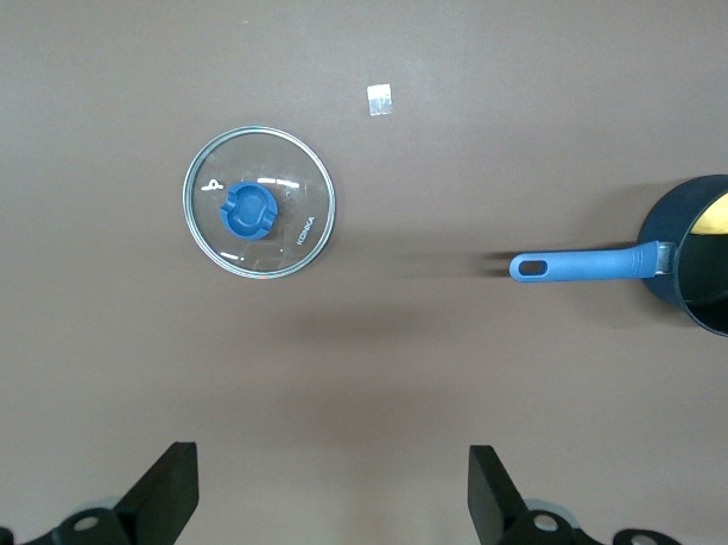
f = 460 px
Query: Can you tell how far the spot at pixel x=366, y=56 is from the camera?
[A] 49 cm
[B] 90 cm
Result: [A] 49 cm
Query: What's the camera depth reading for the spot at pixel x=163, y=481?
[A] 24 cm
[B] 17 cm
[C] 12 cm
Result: [C] 12 cm
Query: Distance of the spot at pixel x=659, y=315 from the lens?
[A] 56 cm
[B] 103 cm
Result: [A] 56 cm
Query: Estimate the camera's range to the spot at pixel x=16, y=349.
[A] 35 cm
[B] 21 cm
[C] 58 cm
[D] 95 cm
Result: [C] 58 cm
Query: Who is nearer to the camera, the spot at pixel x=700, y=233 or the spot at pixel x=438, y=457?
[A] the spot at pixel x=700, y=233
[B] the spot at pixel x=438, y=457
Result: [A] the spot at pixel x=700, y=233
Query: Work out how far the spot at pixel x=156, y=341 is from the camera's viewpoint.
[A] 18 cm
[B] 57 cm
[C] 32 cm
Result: [B] 57 cm
